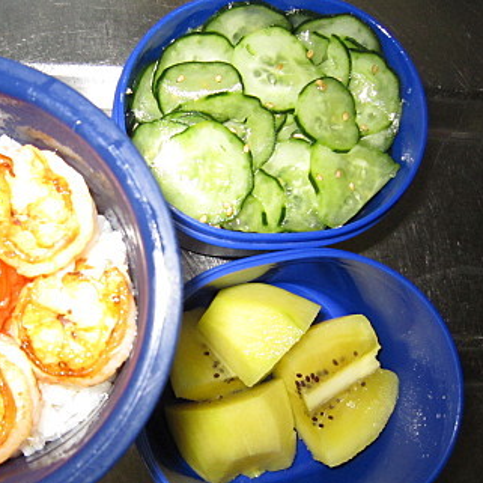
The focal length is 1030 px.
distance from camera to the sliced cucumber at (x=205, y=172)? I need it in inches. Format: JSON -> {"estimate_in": 15.7}
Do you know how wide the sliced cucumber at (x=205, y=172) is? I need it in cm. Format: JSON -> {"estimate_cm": 3.8}
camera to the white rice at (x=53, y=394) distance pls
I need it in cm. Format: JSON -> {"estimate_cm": 35.2}
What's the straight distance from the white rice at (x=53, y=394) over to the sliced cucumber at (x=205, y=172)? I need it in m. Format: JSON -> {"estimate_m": 0.108}
